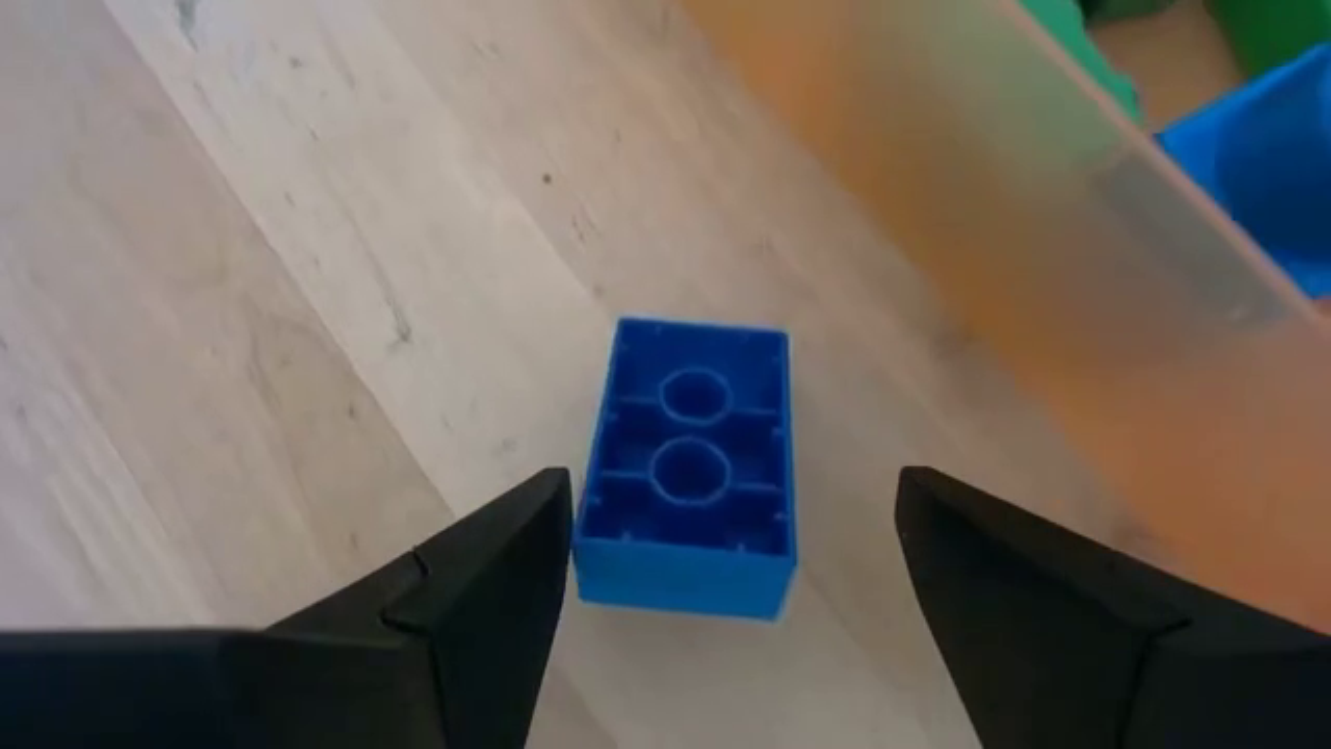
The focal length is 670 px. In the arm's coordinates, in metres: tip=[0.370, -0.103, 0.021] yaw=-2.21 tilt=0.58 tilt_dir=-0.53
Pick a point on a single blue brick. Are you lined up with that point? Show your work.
Single blue brick: at (687, 469)
Going straight down, the gripper lands at: (733, 491)
Error right in the picture: about -0.007 m
Error up in the picture: about 0.003 m
Picture right, in the arm's axes = (cos(yaw), sin(yaw)) = (cos(-2.21), sin(-2.21)) = (-0.597, -0.803)
Picture up, in the arm's axes = (-sin(yaw), cos(yaw)) = (0.803, -0.597)
Move = error right * picture right + error up * picture up = -0.007 * (-0.597, -0.803) + 0.003 * (0.803, -0.597) = (0.007, 0.004) m
New position = tip + move = (0.370, -0.103) + (0.007, 0.004) = (0.377, -0.099) m
Length of the move = sqrt(0.007^2 + 0.004^2) = 0.008 m
Lined up (within 0.02 m)? 0.008 < 0.02, so yes
